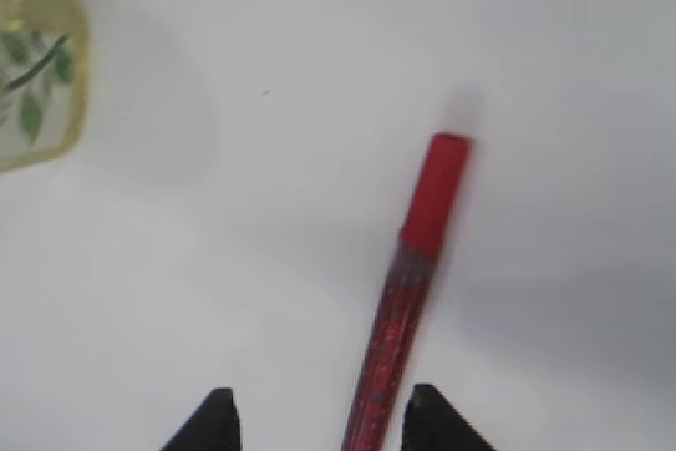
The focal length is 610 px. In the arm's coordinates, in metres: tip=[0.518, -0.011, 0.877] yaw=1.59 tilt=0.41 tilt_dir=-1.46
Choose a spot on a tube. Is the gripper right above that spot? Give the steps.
Tube: at (402, 313)
Going straight down, the gripper lands at: (411, 259)
Offset right in the picture ≈ 0.000 m
Offset up in the picture ≈ -0.019 m
Picture right, in the arm's axes = (cos(yaw), sin(yaw)) = (cos(1.59), sin(1.59)) = (-0.019, 1.000)
Picture up, in the arm's axes = (-sin(yaw), cos(yaw)) = (-1.000, -0.019)
Move = offset right × picture right + offset up × picture up = 0.000 × (-0.019, 1.000) + (-0.019) × (-1.000, -0.019) = (0.019, 0.000) m
New position = tip + move = (0.518, -0.011) + (0.019, 0.000) = (0.537, -0.011) m
Length of the move = √(0.019² + 0.000²) = 0.019 m
Lined up (within 0.02 m)? 0.019 < 0.02, so yes
